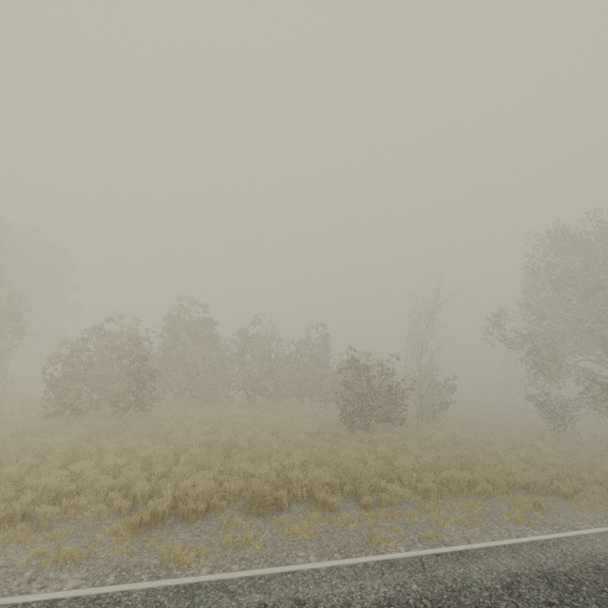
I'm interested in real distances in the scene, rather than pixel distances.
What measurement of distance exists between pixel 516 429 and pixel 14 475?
28.0m

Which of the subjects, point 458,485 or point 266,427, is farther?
point 266,427

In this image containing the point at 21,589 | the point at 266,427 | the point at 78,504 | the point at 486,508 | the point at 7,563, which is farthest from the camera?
the point at 266,427

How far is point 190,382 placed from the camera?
70.5ft

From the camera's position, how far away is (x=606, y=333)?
54.6 feet

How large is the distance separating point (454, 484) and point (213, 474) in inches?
304

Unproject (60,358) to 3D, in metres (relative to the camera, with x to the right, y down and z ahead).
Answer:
(-11.64, 2.61, 14.52)

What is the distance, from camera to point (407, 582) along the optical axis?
16.8ft

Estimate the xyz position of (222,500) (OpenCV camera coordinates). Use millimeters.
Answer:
(-2148, 5188, 8039)

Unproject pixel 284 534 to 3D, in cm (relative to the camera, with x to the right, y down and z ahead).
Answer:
(-42, 498, 657)

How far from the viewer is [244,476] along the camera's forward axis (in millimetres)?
9492

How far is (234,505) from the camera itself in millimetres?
7723

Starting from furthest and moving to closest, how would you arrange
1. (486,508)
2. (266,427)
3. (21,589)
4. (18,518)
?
1. (266,427)
2. (486,508)
3. (18,518)
4. (21,589)

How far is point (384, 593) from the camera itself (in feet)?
15.8

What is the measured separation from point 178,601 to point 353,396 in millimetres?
14030

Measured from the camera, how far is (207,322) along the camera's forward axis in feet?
69.4

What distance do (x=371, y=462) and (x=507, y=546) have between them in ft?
18.8

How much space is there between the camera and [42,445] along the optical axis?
10.4 m

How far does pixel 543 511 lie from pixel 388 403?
376 inches

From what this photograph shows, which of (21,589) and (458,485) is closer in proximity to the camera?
(21,589)

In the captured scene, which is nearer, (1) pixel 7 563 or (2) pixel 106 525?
(1) pixel 7 563

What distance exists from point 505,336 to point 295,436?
1555cm

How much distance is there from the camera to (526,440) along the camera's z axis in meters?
18.9
